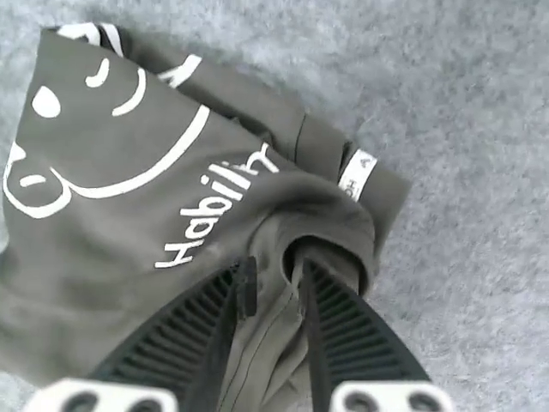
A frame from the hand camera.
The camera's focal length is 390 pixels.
Q: distance camera the small white label near (358, 172)
Answer in millimetres. Leave out the unit.
A: 180
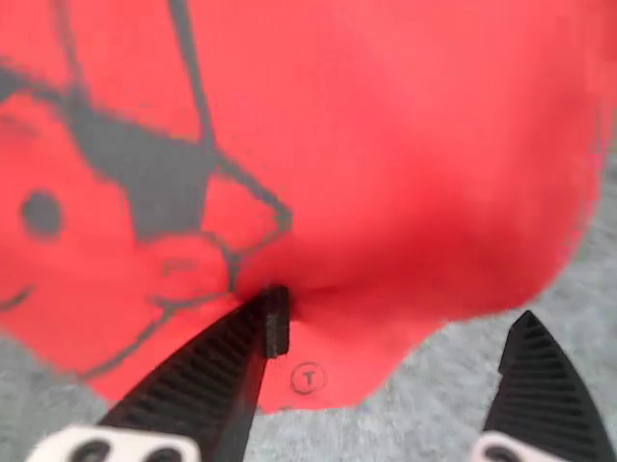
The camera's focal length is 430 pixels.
Q: distance camera the red shirt near (386, 144)
Answer in millimetres. Leave out the unit.
A: 118
